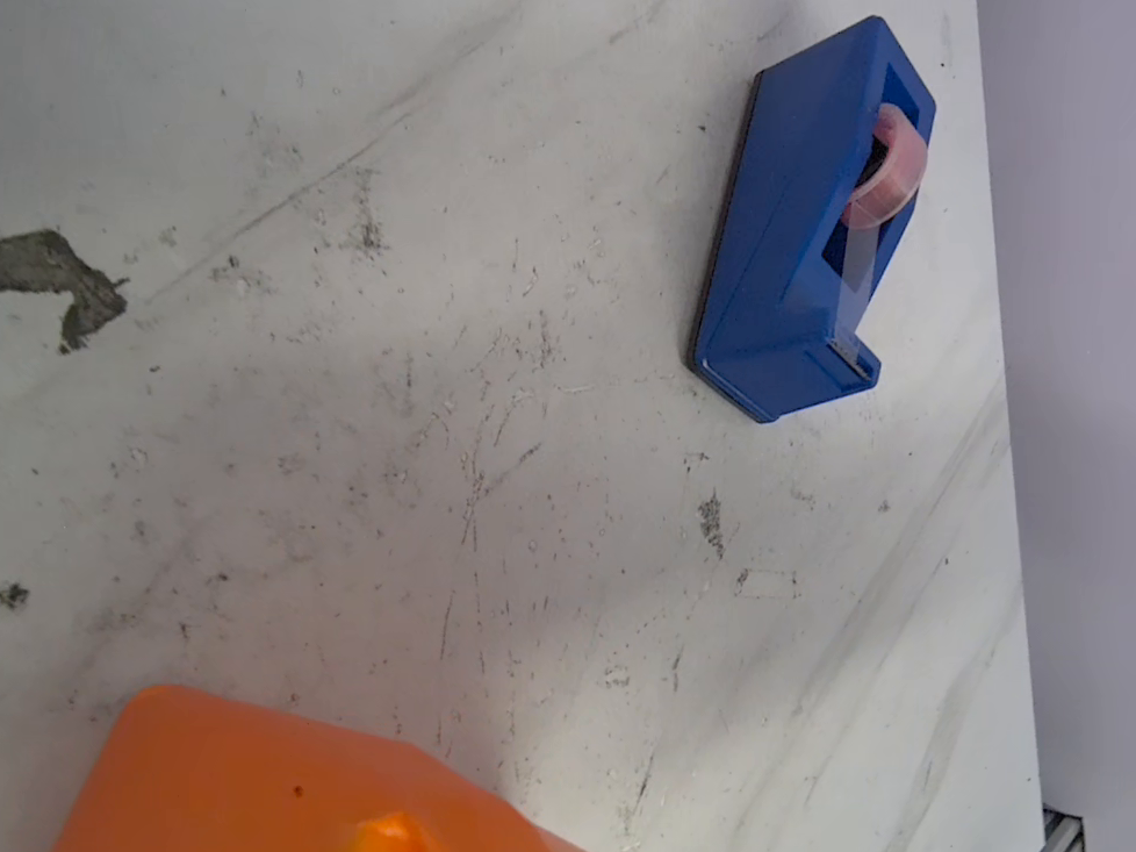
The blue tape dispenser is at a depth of 13 inches.
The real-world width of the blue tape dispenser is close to 3 inches.
